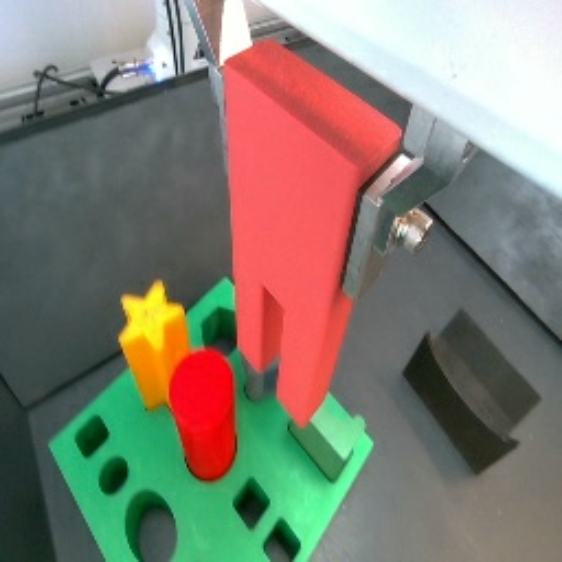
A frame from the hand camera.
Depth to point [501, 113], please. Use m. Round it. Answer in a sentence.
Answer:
From where the picture was taken, point [501, 113] is about 0.06 m away.
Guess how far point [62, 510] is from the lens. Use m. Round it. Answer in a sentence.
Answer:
In camera coordinates, point [62, 510] has a depth of 0.35 m.
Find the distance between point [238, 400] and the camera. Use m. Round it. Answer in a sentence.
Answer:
Measured from the camera, point [238, 400] is 0.37 m away.
